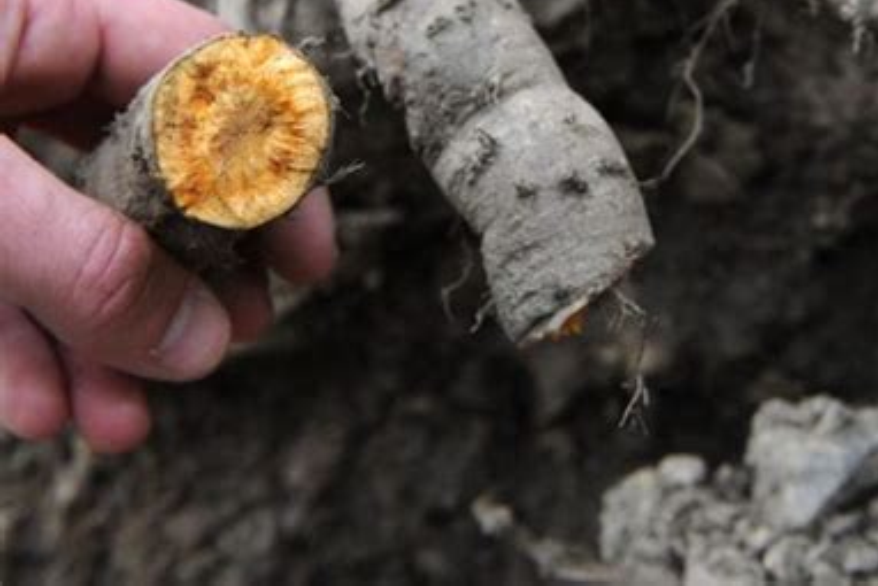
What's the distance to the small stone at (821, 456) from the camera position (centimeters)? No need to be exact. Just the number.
36
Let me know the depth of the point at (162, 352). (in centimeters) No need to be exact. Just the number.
33
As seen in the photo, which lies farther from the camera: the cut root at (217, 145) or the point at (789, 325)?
point at (789, 325)
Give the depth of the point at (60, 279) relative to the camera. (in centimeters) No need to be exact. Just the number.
31
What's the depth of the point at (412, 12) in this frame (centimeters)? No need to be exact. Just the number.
32
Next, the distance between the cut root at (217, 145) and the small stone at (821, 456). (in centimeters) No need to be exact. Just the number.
13
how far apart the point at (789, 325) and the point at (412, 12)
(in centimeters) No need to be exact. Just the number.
16
